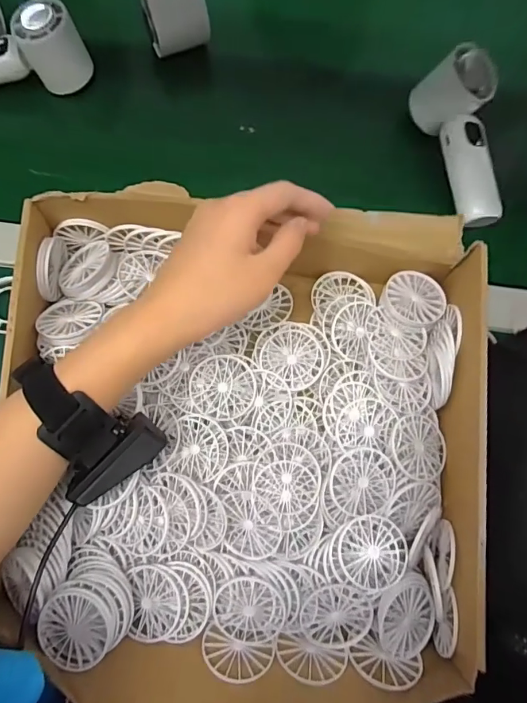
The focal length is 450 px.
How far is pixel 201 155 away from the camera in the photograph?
629mm

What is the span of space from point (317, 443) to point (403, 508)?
3.09 inches

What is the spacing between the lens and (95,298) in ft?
1.193

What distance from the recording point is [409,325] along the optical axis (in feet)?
1.224

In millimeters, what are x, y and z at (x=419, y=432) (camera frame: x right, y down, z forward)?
(122, 65, 352)

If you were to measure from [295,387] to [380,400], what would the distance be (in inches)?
2.67

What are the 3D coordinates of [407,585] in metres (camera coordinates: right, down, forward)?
(0.102, 0.167, 0.312)

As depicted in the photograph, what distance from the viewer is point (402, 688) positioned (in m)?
0.288

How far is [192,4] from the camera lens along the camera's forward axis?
443 mm

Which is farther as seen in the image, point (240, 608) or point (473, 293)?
point (473, 293)

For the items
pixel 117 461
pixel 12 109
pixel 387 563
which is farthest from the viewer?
pixel 12 109

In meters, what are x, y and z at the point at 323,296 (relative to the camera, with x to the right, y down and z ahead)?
(0.052, -0.047, 0.399)

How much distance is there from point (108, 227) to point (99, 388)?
0.169 metres

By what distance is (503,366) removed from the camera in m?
0.360

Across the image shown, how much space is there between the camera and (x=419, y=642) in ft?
1.032

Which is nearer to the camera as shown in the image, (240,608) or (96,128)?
(240,608)

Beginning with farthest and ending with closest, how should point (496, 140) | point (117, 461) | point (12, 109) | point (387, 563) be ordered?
1. point (496, 140)
2. point (12, 109)
3. point (387, 563)
4. point (117, 461)

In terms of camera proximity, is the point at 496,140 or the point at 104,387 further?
the point at 496,140

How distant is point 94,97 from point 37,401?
0.396m

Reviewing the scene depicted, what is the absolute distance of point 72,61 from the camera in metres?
0.440

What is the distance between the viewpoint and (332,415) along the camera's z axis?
0.352m

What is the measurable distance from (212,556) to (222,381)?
0.131 metres

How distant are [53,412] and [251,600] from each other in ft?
0.615
